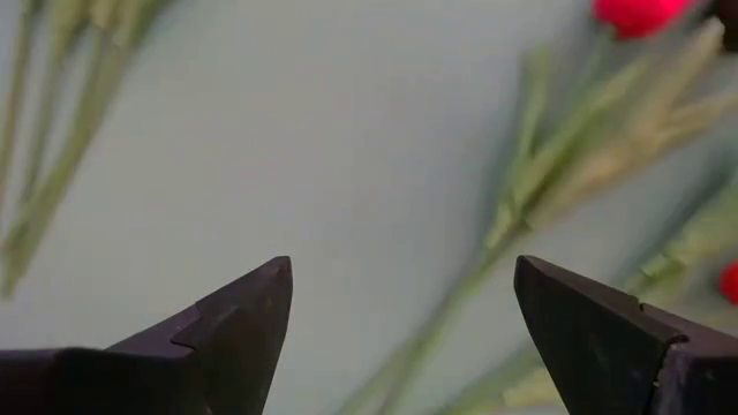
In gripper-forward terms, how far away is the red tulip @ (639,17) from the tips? 7.6 cm
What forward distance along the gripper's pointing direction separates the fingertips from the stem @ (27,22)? 16.1 cm
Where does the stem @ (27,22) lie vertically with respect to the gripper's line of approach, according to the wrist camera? up: 8.2 cm
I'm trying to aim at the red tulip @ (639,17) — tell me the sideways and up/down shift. right: 9.8 cm and up: 7.5 cm
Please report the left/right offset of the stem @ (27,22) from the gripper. left: 22.8 cm
